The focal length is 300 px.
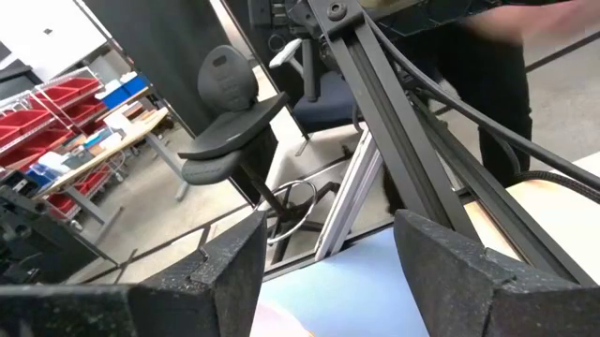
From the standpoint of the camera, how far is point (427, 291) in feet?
0.272

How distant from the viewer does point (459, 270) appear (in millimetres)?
69

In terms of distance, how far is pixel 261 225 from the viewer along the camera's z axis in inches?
3.62

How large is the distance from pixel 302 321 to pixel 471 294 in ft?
0.841

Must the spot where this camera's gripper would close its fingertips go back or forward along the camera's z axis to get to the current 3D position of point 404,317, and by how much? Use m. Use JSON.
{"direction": "forward", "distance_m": 0.142}

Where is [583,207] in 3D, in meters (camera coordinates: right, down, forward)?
(0.238, 0.031, 0.254)

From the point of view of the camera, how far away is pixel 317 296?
0.305 metres

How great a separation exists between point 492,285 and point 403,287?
0.237 m

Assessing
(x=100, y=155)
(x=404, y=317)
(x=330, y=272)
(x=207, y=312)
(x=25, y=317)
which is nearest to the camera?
(x=25, y=317)

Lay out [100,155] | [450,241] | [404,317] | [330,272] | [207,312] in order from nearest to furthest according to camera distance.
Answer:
[207,312] → [450,241] → [404,317] → [330,272] → [100,155]

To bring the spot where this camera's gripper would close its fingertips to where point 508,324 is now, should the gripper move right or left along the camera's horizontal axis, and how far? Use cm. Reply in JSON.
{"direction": "right", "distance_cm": 2.8}

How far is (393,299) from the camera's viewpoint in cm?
26.9

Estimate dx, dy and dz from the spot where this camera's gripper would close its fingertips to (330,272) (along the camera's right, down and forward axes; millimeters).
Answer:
(19, 88, 211)

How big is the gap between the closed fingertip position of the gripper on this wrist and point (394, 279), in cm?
20.9

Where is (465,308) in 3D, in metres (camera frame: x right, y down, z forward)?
(0.036, 0.031, 0.067)

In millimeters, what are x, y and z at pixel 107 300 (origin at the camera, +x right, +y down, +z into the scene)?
(-22, 15, 35)

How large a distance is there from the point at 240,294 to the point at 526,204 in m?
0.305

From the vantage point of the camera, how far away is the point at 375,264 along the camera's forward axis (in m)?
0.305

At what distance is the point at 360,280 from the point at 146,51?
130.8 centimetres

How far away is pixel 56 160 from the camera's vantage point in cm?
200.1

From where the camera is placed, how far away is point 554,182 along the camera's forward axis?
28.6 centimetres

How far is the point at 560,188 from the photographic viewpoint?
0.913ft

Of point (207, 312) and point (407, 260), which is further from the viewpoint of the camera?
point (407, 260)

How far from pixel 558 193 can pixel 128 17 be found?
141.1 centimetres

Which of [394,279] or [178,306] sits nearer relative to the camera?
[178,306]

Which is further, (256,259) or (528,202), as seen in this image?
(528,202)

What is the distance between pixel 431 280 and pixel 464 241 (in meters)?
0.013
